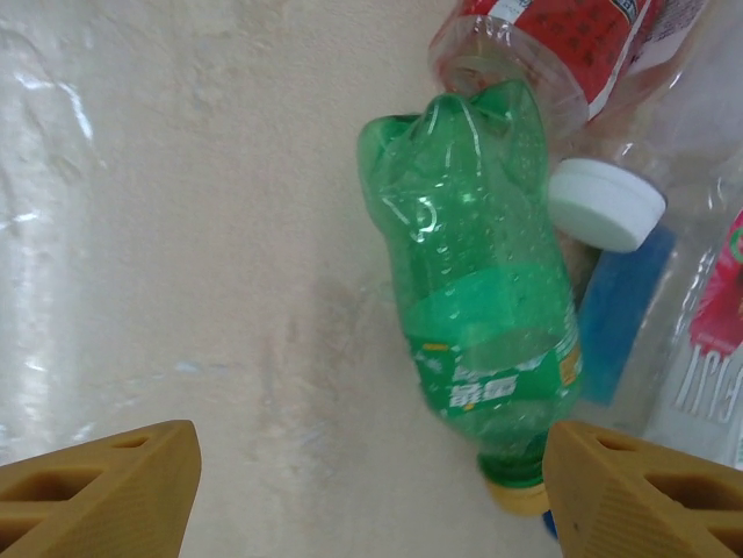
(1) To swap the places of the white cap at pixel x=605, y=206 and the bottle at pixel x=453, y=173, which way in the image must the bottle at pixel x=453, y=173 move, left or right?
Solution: right
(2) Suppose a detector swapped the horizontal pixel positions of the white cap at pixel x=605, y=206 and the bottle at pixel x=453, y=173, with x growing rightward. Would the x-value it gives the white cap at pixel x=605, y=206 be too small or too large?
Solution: too small
